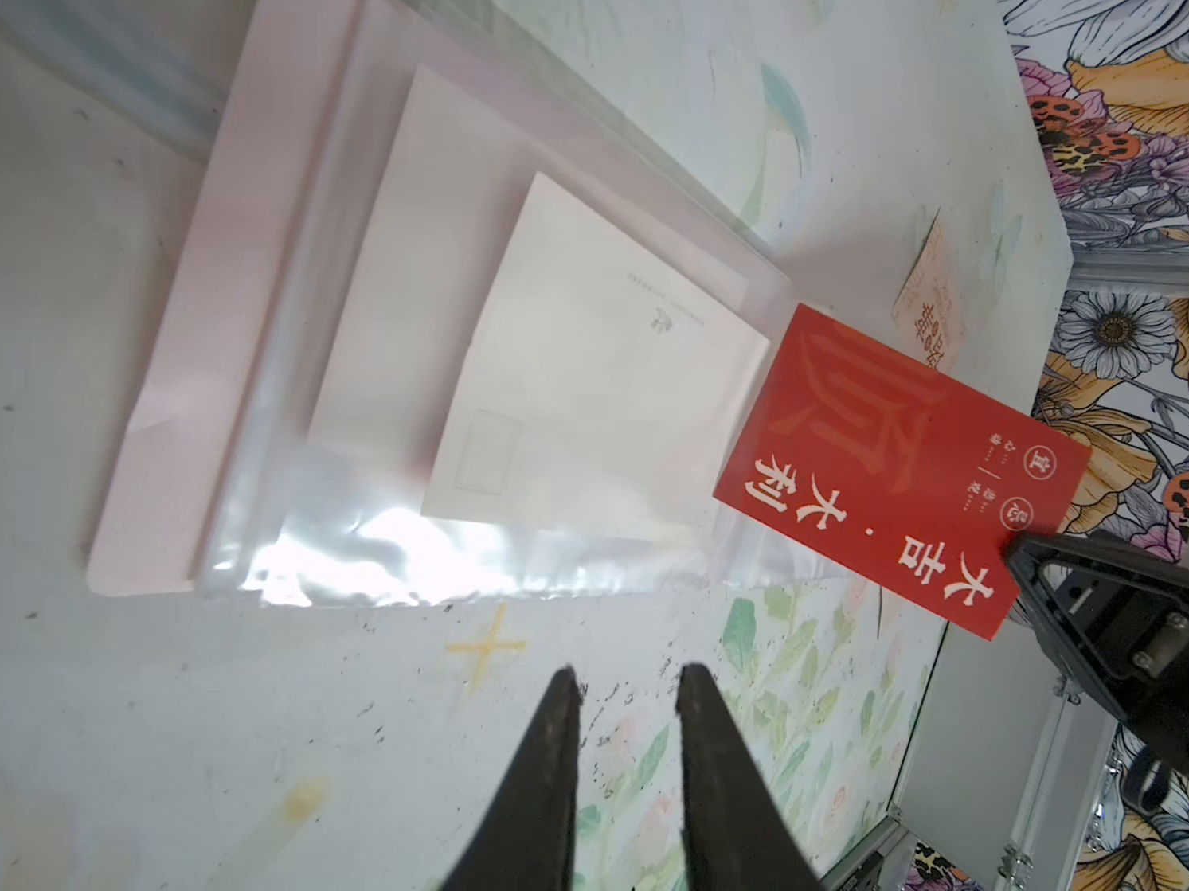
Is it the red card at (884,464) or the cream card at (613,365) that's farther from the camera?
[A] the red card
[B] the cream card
[A]
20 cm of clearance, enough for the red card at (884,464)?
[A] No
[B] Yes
[B]
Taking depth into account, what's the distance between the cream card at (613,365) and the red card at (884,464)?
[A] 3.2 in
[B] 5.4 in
[B]
